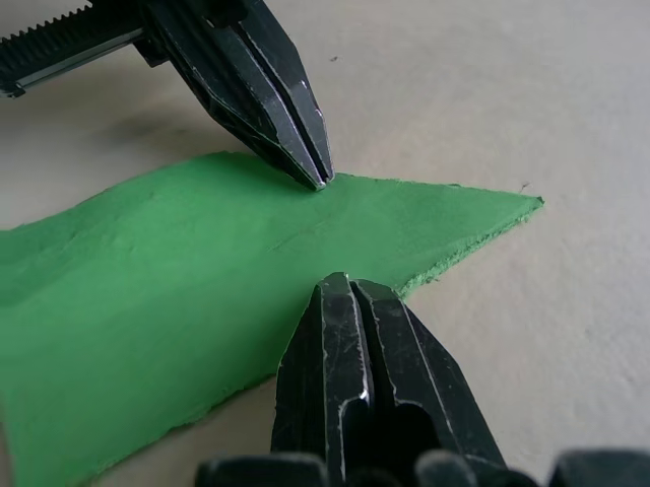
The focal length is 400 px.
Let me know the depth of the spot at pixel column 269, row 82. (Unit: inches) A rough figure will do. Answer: Around 5 inches.
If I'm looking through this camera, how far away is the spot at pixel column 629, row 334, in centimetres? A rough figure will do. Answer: It's about 10 centimetres away.
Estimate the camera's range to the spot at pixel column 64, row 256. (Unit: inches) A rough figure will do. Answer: Estimated at 5 inches.
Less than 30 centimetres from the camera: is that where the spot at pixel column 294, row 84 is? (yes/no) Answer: Yes.
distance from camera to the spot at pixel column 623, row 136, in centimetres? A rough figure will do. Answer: It's about 14 centimetres away.
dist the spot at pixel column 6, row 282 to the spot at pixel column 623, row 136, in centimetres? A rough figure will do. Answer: They're about 20 centimetres apart.
